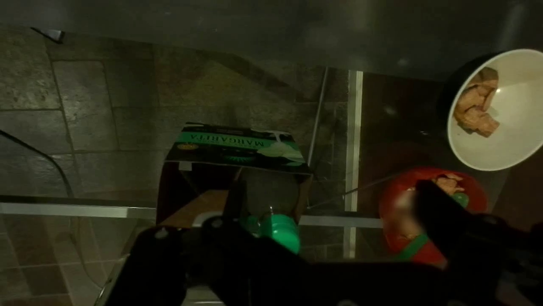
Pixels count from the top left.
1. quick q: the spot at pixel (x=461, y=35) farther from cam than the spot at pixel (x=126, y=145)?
no
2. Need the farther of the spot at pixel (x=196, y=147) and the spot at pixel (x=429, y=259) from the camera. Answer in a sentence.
The spot at pixel (x=429, y=259) is farther.
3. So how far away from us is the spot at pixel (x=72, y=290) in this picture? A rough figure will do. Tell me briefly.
1355 mm, roughly.
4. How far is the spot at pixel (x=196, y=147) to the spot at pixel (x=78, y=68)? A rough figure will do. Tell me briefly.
Just about 984 mm.
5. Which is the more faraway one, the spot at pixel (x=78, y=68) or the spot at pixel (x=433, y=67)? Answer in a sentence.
It's the spot at pixel (x=78, y=68).
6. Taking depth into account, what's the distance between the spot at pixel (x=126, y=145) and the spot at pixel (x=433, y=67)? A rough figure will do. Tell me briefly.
1059 mm or so.
